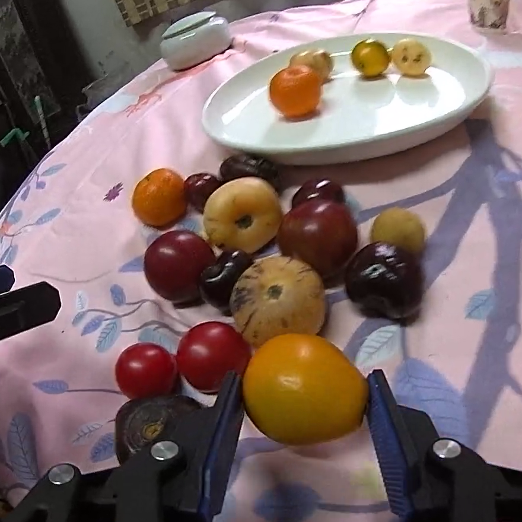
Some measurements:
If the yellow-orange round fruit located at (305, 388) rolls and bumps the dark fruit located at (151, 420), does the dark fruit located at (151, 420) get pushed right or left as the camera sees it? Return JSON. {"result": "left"}
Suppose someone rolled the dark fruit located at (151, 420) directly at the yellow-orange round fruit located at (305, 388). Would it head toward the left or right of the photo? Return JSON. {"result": "right"}
